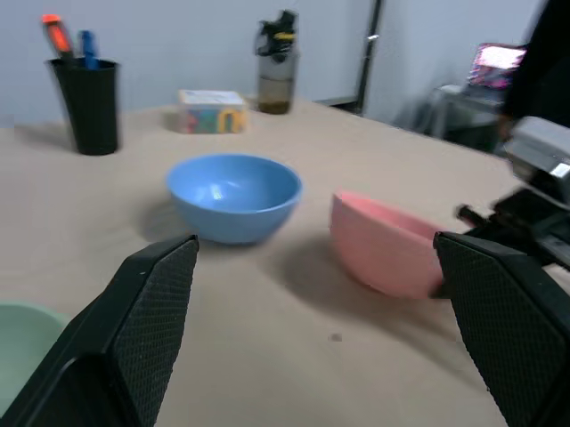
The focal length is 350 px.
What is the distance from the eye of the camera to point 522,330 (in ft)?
0.216

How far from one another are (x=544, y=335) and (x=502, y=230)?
0.756 feet

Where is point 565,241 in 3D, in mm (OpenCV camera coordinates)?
(185, 17, 229)

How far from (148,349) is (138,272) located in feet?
0.049

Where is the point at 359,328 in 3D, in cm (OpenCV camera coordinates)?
(5.7, 8.6, 26.7)

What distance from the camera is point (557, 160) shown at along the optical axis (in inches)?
7.77

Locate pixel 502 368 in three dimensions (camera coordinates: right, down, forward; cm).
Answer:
(4.5, 3.2, 7.2)

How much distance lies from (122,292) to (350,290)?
25.7cm

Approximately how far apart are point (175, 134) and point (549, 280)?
1.956 ft

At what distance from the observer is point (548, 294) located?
2.54 inches

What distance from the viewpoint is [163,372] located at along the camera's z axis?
7.5 cm

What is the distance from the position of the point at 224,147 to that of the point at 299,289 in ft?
1.116

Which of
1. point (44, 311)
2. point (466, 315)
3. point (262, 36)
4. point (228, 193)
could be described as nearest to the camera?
point (466, 315)

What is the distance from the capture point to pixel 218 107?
60.8 centimetres

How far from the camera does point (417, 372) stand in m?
0.238

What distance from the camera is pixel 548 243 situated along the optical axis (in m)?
0.229

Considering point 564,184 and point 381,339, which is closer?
point 564,184

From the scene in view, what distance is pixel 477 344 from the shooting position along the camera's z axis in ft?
0.266

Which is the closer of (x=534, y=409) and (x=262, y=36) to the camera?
(x=534, y=409)

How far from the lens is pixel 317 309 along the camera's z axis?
28.2 cm

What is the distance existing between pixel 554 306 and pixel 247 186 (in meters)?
0.353

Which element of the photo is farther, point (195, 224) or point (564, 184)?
point (195, 224)

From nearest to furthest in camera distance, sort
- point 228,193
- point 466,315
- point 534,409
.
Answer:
1. point 534,409
2. point 466,315
3. point 228,193
